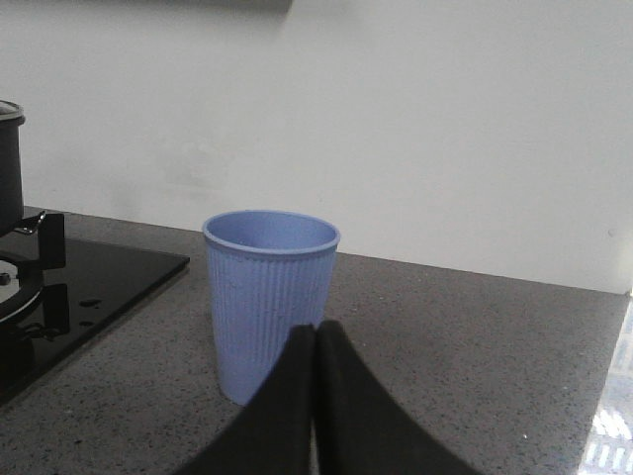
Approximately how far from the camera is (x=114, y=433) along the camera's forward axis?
26.6 centimetres

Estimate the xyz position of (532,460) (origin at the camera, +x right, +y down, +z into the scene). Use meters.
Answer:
(0.120, 0.131, 0.275)

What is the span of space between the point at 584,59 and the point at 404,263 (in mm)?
279

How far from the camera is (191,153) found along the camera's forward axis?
59.0 cm

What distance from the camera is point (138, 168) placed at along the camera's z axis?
23.87 inches

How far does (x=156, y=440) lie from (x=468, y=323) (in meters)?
0.28

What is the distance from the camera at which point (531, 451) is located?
0.28 metres

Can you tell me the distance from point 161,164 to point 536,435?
490mm

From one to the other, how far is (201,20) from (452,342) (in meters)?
0.44

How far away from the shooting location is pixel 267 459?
2.49 inches

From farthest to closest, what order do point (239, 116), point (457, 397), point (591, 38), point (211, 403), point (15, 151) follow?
point (239, 116) → point (591, 38) → point (15, 151) → point (457, 397) → point (211, 403)

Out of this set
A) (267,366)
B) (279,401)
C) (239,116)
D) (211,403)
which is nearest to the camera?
(279,401)

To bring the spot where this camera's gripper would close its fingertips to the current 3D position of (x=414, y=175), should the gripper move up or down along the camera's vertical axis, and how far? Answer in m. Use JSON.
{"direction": "up", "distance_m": 0.091}

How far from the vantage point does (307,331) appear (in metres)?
0.11

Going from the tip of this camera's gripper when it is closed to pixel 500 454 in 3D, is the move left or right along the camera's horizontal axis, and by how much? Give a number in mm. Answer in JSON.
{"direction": "right", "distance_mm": 102}

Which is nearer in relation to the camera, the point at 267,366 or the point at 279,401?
the point at 279,401

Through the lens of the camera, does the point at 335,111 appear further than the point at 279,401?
Yes

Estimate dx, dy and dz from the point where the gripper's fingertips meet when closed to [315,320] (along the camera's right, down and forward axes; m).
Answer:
(-0.004, 0.022, 0.162)

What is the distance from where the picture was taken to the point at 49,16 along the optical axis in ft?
1.90

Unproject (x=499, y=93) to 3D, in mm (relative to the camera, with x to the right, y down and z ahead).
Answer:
(191, -142, 518)

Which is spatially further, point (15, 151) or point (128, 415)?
point (15, 151)

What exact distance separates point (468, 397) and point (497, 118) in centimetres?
31.7

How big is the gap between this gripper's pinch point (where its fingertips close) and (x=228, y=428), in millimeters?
48

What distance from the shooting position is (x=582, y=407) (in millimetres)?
328

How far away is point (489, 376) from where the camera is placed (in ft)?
1.17

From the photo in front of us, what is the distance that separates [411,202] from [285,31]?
239 mm

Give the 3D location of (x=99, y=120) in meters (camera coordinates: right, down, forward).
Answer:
(-0.271, -0.131, 0.599)
